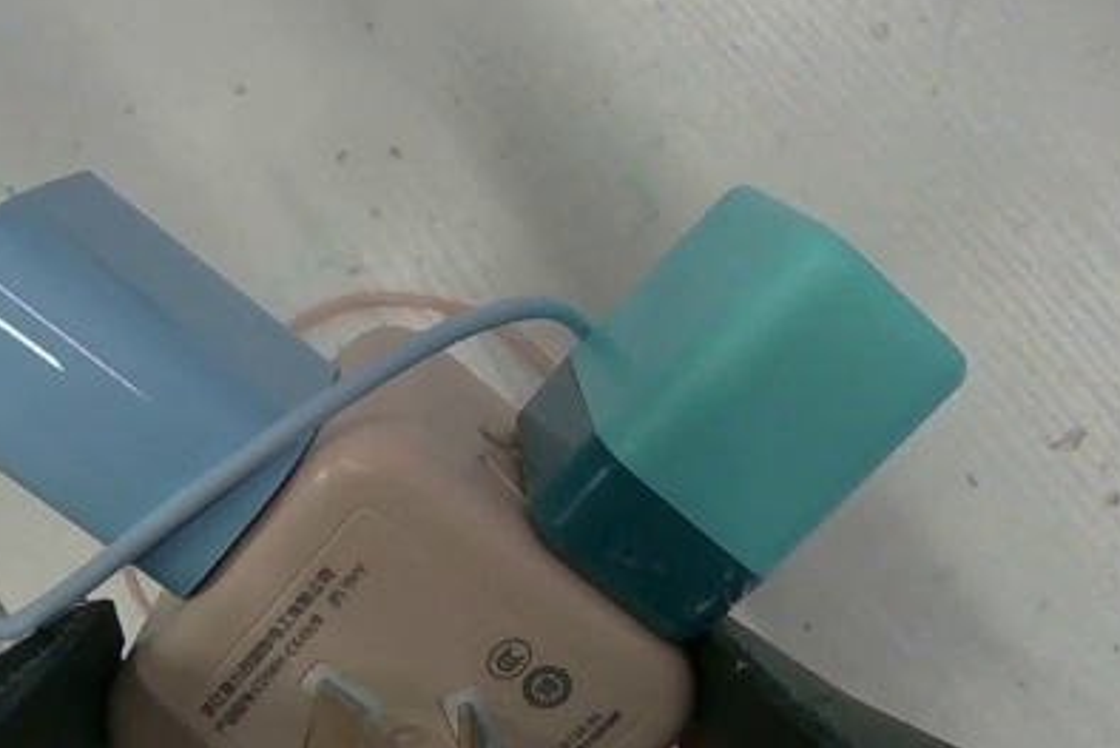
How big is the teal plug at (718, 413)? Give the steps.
Real span ≈ 4.4 cm
Edges: (571, 561), (868, 264)
Apparent span = √((868 − 571)² + (561 − 264)²) = 420 px
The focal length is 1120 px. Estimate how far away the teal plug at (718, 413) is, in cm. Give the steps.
Depth = focal length × real span ÷ apparent span = 1120 × 4.4 ÷ 420 = 11.7 cm
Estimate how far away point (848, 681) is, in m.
0.257
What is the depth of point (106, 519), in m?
0.124
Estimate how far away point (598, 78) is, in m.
0.266
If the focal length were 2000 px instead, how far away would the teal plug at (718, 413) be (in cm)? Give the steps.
Depth = focal length × real span ÷ apparent span = 2000 × 4.4 ÷ 420 = 21.0 cm
